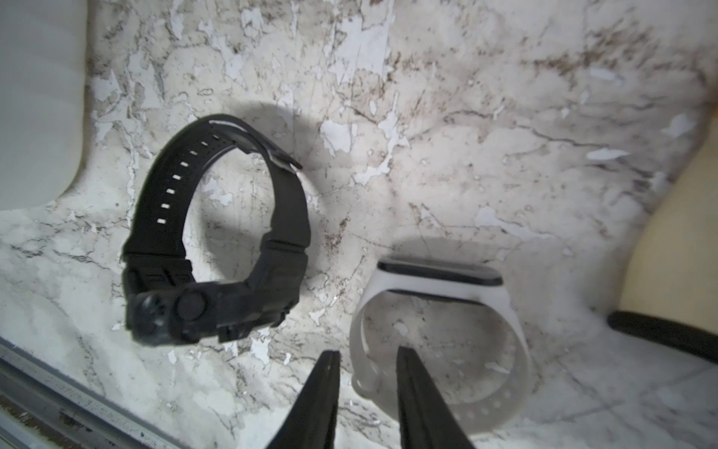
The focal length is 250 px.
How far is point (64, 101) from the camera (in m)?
0.129
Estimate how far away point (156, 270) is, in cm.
10.7
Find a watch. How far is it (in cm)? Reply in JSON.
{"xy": [178, 309], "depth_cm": 7.5}
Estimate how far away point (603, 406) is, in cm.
9.6
